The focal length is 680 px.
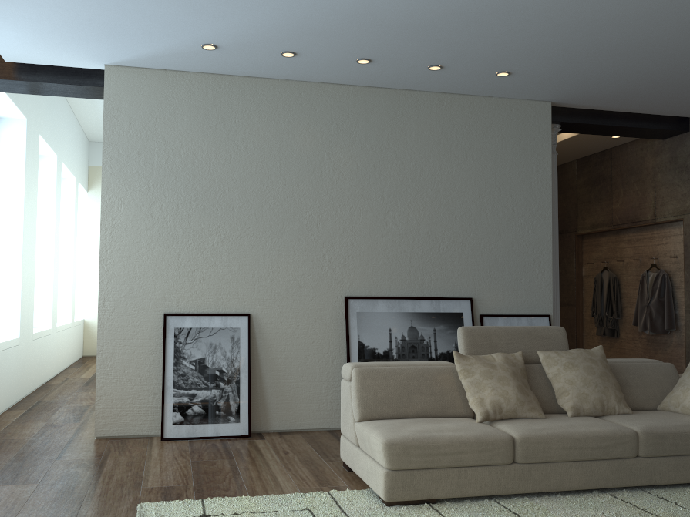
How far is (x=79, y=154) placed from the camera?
11.3m

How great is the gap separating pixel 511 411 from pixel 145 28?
356 centimetres

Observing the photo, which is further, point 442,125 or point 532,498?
point 442,125

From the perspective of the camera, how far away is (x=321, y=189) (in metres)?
5.90

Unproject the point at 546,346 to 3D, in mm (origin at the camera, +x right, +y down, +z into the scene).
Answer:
(1373, 600, 4688)

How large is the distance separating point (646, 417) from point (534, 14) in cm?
269

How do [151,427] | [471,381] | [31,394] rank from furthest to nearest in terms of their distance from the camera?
[31,394] > [151,427] > [471,381]

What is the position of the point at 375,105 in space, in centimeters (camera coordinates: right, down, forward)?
(27, -136, 606)

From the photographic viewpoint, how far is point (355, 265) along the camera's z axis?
19.5 feet

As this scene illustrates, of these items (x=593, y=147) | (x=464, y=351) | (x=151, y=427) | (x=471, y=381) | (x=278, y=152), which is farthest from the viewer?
(x=593, y=147)

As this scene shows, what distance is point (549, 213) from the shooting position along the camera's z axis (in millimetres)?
6435

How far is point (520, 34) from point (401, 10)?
0.96 m

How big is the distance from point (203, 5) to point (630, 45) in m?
3.07

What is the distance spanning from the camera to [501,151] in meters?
6.34

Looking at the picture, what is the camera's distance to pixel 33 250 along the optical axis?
7.74 meters

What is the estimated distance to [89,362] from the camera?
11.3 m

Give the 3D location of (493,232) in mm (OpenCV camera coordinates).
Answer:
(1362, -240, 6284)

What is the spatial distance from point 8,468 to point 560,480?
3447mm

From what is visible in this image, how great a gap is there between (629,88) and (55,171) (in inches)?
281

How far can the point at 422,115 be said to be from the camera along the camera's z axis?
617cm

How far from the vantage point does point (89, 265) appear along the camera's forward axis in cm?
1244

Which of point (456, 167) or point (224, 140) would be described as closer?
point (224, 140)

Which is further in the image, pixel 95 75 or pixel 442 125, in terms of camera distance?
pixel 442 125
